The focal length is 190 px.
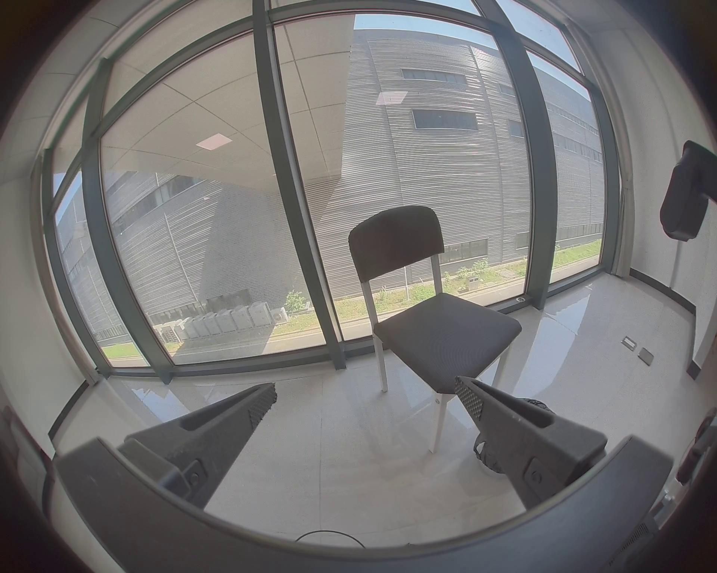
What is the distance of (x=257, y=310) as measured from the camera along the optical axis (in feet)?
3.446

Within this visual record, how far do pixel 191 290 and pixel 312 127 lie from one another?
1.119m

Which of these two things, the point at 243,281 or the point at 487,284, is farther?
the point at 487,284

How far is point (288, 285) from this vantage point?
1.018 metres

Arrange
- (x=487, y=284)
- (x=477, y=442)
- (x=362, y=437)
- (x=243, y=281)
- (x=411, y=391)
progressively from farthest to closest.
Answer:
(x=487, y=284) > (x=243, y=281) > (x=411, y=391) > (x=362, y=437) > (x=477, y=442)

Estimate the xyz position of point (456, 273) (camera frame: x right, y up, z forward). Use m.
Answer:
(0.593, 0.087, 1.097)

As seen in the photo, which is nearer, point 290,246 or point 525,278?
point 290,246

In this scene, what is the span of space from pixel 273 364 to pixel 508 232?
1.731m

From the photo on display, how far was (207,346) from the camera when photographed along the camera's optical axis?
1.104 m

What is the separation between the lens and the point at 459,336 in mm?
522

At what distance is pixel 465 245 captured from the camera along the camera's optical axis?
3.402 feet

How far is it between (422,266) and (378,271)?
1.688 feet

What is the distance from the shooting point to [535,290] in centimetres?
110.6

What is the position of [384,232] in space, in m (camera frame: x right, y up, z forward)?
(0.083, 0.180, 0.613)

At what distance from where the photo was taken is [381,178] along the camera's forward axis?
858mm

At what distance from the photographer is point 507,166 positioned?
868mm

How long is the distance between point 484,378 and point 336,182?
1.201 meters

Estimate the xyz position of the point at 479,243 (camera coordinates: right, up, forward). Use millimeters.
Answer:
(728, 268, 1040)

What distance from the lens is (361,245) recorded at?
0.594 meters

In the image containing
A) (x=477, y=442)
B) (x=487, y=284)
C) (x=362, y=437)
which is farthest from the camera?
(x=487, y=284)

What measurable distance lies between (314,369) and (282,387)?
21.3cm

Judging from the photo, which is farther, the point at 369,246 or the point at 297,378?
the point at 297,378

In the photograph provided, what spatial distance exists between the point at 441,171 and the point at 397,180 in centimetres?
25.3
